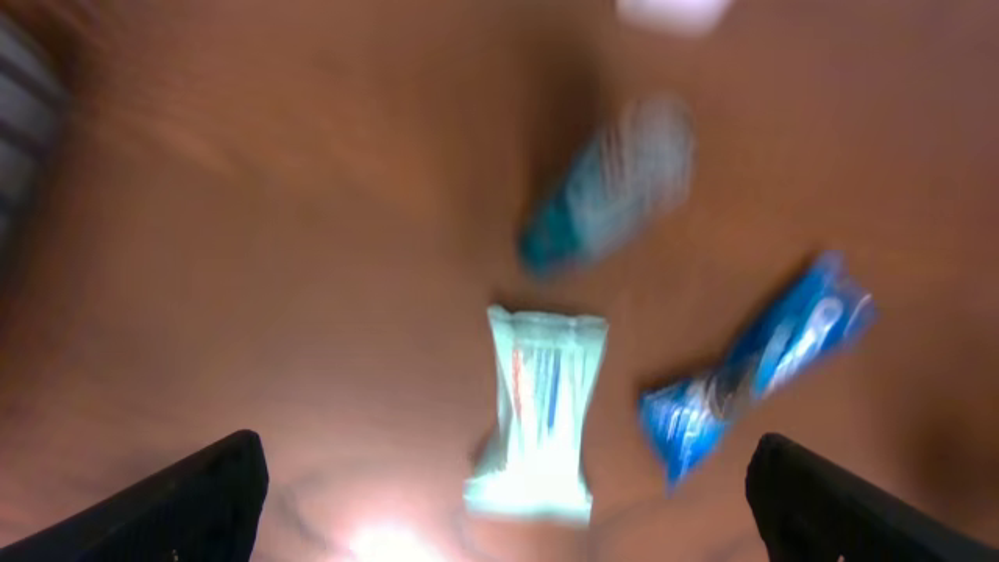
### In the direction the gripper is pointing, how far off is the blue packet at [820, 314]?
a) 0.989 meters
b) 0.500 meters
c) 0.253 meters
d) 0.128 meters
c

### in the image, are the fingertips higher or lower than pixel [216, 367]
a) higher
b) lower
b

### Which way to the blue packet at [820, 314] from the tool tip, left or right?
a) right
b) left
a

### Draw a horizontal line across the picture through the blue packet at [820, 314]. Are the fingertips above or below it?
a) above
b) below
b

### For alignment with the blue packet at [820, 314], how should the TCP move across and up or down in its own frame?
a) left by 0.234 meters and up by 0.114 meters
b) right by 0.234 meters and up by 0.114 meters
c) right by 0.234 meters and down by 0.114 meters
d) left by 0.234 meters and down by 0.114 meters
c

